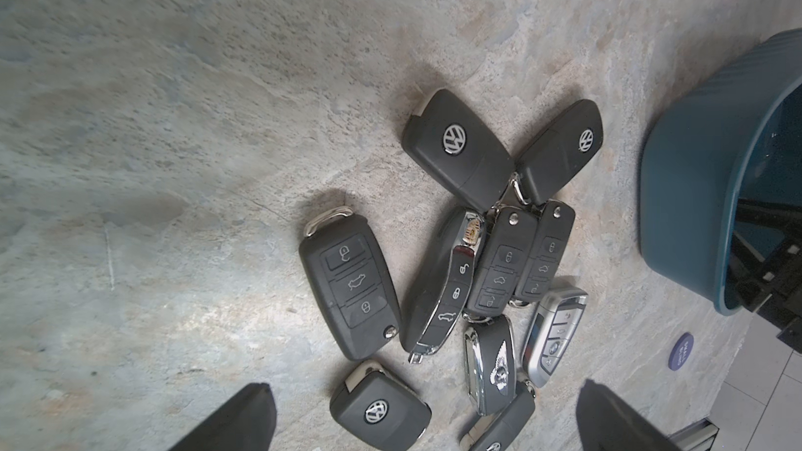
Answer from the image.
Operator: to point at the box at (x=682, y=185) how must the gripper move in left right and up down
(Unit: cm)
Robot: 17.4 centimetres right / 0.0 centimetres up
Operator: How far does the hand need to go straight ahead to be even with the box at (x=682, y=185)? (Unit: cm)
Robot: about 14.4 centimetres
